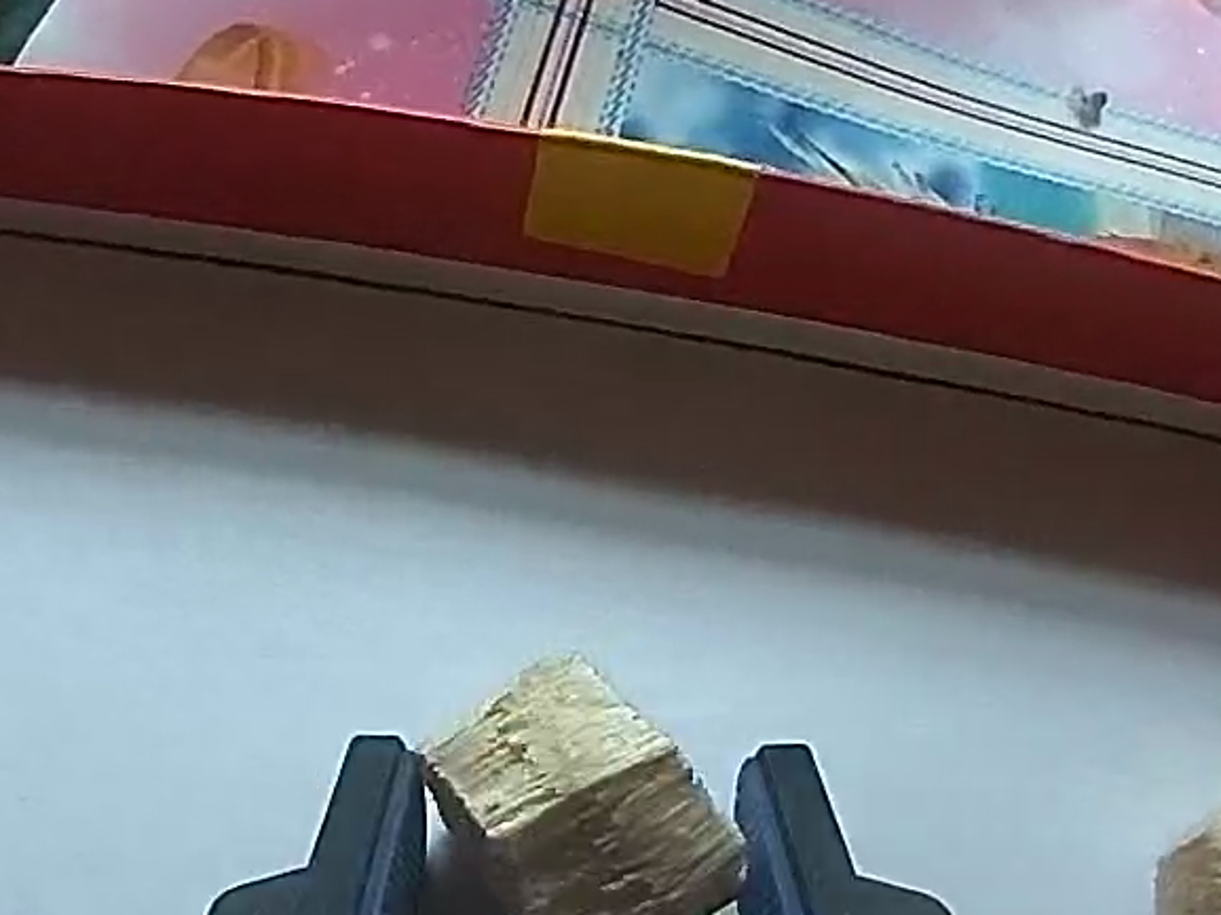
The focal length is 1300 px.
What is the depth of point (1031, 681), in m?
0.145
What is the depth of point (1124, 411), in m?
0.163
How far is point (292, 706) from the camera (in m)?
0.135
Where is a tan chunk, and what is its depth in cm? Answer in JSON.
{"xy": [586, 842], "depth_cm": 10.8}
